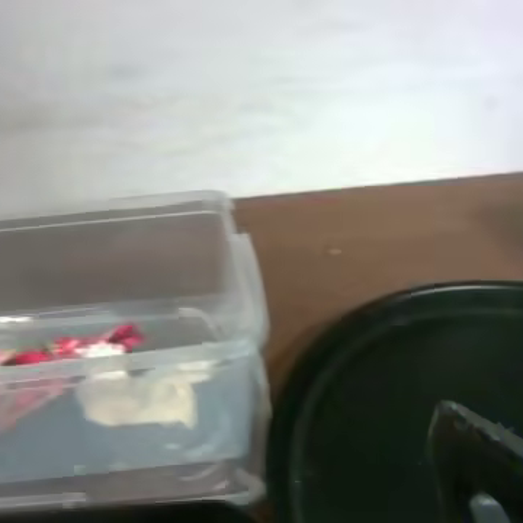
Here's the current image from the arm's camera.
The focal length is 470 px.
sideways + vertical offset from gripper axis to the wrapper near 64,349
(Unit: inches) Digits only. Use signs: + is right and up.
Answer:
(-3.9, -5.3)
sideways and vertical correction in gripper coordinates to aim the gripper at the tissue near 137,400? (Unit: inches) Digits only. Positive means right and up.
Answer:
(-1.4, -4.4)
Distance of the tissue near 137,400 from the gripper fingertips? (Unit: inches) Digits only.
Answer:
7.0
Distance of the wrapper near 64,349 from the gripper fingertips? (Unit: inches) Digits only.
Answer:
10.5
